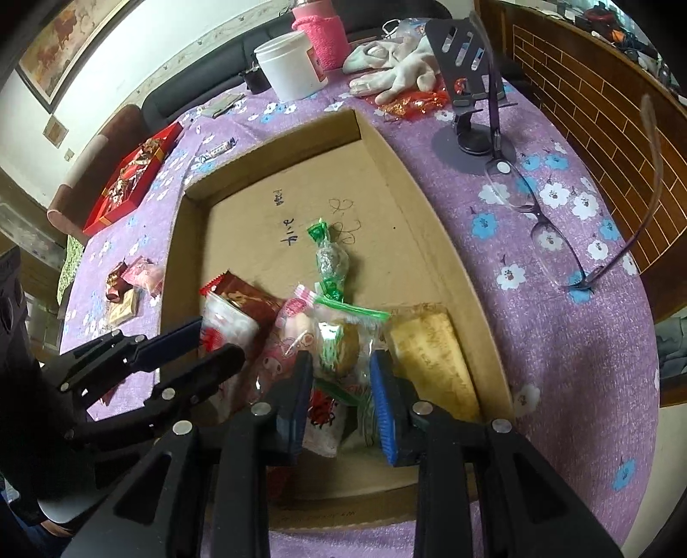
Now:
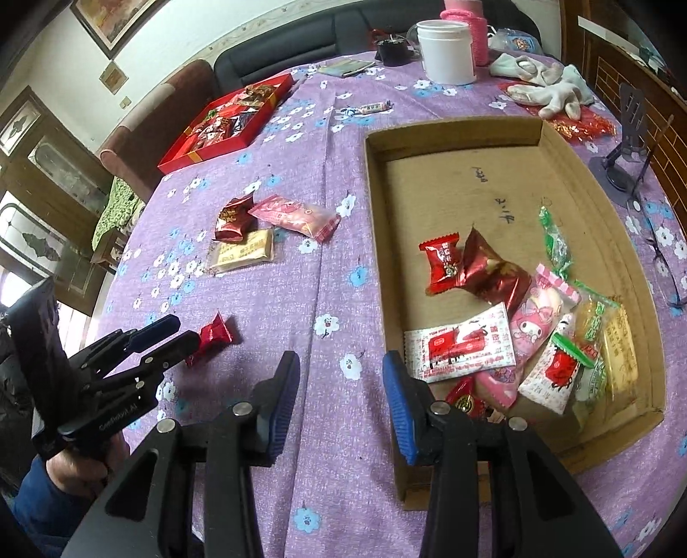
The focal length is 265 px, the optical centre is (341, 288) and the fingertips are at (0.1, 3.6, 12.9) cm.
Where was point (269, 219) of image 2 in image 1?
[130, 281]
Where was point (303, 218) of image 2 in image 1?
[144, 279]
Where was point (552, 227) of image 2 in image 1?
[323, 241]
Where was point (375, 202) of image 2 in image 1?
[177, 257]
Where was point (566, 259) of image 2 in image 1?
[329, 275]
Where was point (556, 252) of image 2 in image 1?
[320, 269]
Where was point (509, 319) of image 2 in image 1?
[253, 357]
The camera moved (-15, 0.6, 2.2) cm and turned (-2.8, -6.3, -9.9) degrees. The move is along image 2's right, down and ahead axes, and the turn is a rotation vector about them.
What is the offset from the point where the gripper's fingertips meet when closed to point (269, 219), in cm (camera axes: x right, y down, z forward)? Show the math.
Same point in image 1: (130, 281)
Lens distortion: too large to triangulate
Estimated depth: about 24.9 cm
Right of the camera: about -7.1 cm
Down from the camera: about -6.8 cm
From the fingertips = (right, down, depth) - fingertips = (-7.1, -6.8, 24.9) - (0.1, 3.6, 12.9) = (-7.2, -10.4, 12.0) cm
If I closed now, would that point be between the fingertips? no
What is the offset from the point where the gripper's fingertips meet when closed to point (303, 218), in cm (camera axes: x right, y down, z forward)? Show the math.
Same point in image 1: (144, 279)
Lens distortion: too large to triangulate
Estimated depth: about 23.2 cm
Right of the camera: about -3.5 cm
Down from the camera: about -6.3 cm
From the fingertips = (right, down, depth) - fingertips = (-3.5, -6.3, 23.2) - (0.1, 3.6, 12.9) = (-3.6, -9.9, 10.3) cm
If I closed now, would that point be between the fingertips? no
